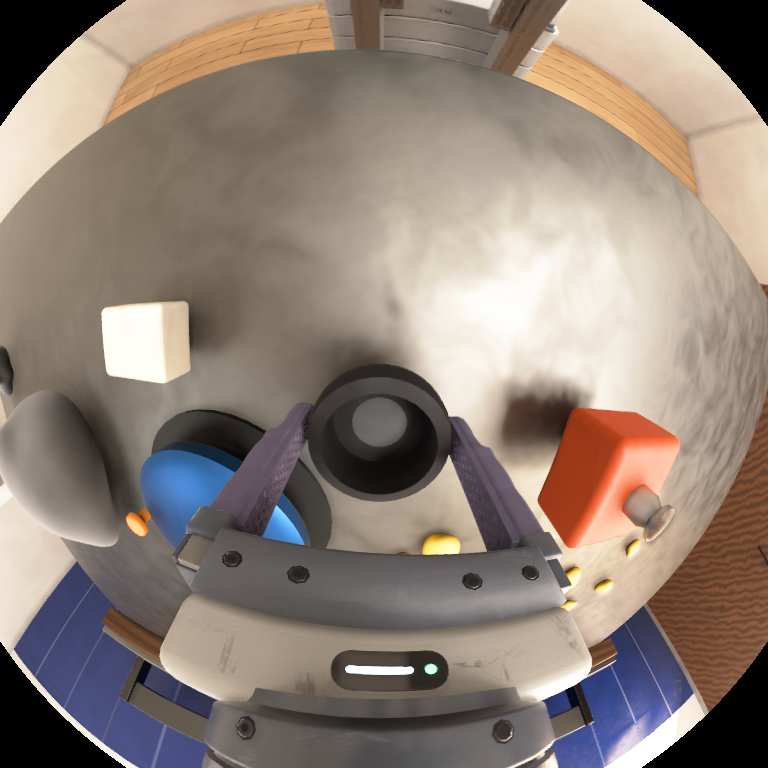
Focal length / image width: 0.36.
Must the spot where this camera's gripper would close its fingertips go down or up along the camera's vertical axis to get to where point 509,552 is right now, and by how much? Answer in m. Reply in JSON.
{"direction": "down", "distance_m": 0.018}

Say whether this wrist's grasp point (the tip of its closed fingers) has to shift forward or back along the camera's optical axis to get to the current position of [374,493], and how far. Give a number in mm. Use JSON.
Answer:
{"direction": "back", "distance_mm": 24}

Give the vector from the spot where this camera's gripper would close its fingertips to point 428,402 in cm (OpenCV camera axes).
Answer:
(2.3, -1.5, -3.9)

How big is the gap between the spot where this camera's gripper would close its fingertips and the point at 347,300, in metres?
0.08

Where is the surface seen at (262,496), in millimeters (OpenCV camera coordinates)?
(-41, 38, 84)

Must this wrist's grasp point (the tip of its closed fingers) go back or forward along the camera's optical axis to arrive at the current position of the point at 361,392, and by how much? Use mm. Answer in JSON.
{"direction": "back", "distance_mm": 42}

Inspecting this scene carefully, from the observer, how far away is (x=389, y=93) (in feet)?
0.40

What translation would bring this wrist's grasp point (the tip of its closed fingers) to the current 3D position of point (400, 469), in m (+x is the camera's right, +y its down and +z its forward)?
(0.012, 0.027, -0.006)

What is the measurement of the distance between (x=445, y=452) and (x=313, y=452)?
0.07 m

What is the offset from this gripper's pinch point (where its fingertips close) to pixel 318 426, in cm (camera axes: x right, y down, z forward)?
(-2.9, -0.3, -3.7)

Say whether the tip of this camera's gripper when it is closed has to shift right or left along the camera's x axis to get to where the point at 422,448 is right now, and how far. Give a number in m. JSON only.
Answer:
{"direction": "right", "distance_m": 0.025}

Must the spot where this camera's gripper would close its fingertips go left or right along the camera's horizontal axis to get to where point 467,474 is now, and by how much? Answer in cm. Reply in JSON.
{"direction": "right", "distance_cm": 4.1}

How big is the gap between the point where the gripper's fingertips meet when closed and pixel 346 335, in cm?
6.0

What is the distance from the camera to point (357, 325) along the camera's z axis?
0.18 m

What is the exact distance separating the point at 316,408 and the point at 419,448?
0.07 metres

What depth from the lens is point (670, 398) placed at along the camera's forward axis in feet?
0.65

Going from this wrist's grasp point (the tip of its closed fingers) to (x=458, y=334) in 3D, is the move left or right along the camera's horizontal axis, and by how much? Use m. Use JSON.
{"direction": "right", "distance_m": 0.052}

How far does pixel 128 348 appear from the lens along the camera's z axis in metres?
0.13

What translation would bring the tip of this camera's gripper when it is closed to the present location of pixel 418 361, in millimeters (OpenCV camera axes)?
(26, -38, 17)

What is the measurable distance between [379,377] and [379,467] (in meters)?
0.07
